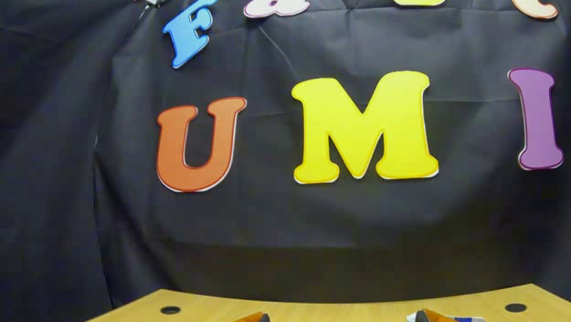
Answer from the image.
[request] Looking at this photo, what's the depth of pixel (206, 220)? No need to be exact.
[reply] 0.52 m
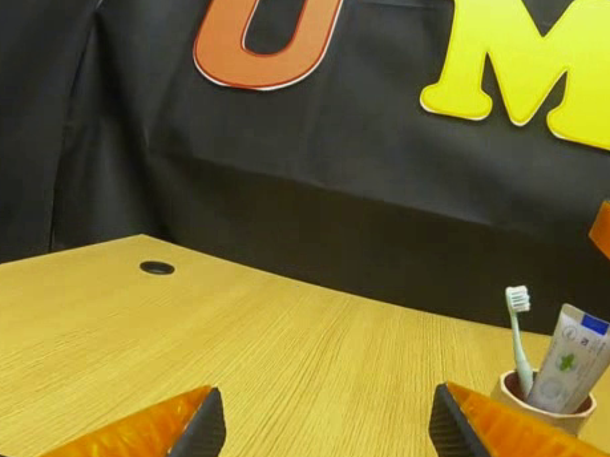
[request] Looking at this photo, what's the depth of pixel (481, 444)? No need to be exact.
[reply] 0.10 m
